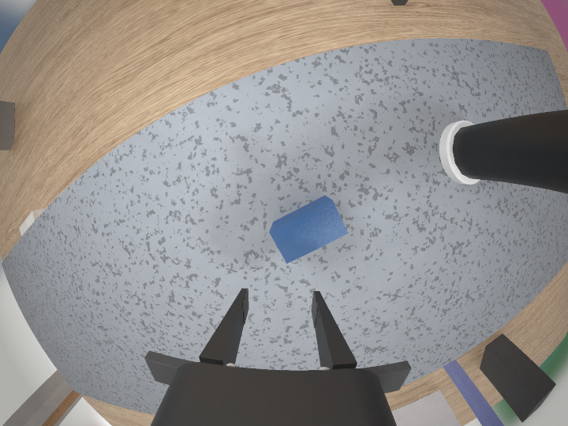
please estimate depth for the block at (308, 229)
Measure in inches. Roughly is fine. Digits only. 9
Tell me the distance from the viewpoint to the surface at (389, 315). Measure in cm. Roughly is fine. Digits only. 29
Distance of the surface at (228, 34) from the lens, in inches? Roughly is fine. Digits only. 39
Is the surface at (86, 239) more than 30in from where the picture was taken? No.
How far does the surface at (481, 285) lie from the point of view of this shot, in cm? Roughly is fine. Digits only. 28
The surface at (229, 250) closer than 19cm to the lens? No.
